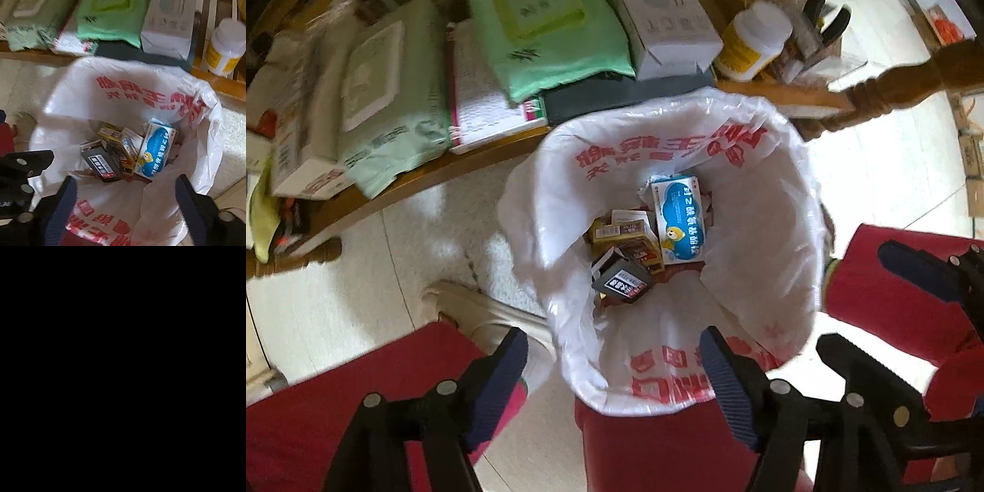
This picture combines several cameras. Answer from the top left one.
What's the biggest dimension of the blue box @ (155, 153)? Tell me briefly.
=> Around 114 mm long.
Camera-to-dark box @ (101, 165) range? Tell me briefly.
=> Somewhere near 380 mm.
